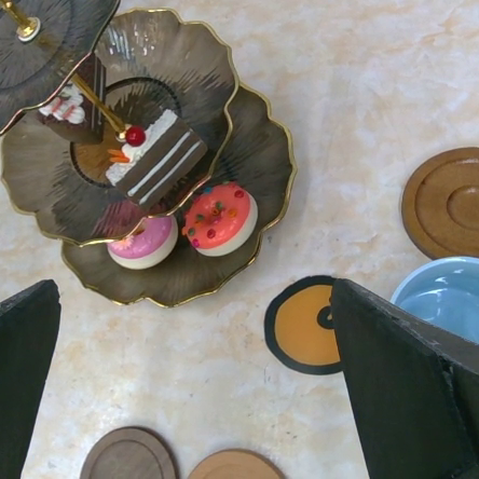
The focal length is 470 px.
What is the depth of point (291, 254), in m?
0.42
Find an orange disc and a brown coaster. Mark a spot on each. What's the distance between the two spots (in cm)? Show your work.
Orange disc: pixel (302, 325), depth ≈ 39.1 cm
Brown coaster: pixel (478, 207), depth ≈ 37.9 cm
Gap in the image plane ≈ 17.3 cm
Depth gap = 39.1 - 37.9 = 1.2 cm
Distance = sqrt(gap in the image plane^2 + depth gap^2) = sqrt(17.3^2 + 1.2^2) = 17.3 cm
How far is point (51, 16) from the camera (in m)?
0.27
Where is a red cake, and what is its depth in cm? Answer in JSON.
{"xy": [218, 218], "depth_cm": 40.5}
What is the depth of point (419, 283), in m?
0.32
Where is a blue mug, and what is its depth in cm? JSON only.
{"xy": [471, 305], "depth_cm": 34.3}
